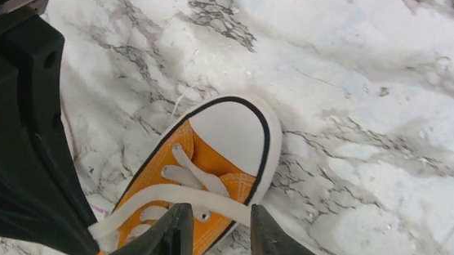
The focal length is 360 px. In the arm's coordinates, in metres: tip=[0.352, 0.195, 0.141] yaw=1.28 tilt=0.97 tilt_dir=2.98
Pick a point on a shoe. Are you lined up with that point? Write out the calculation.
Shoe: pixel (208, 168)
Going straight down, the gripper lands at: (247, 206)
Error right in the image ≈ -0.027 m
Error up in the image ≈ 0.025 m
Image right, in the arm's axes = (cos(yaw), sin(yaw)) = (cos(1.28), sin(1.28)) = (0.287, 0.958)
Image up, in the arm's axes = (-sin(yaw), cos(yaw)) = (-0.958, 0.287)
Move = error right · image right + error up · image up = -0.027 · (0.287, 0.958) + 0.025 · (-0.958, 0.287) = (-0.032, -0.019) m
Target = tip + move = (0.352, 0.195) + (-0.032, -0.019) = (0.320, 0.176) m
Length of the move = √((-0.032)² + (-0.019)²) = 0.037 m
Lined up (within 0.02 m)? 0.037 ≥ 0.02, so no
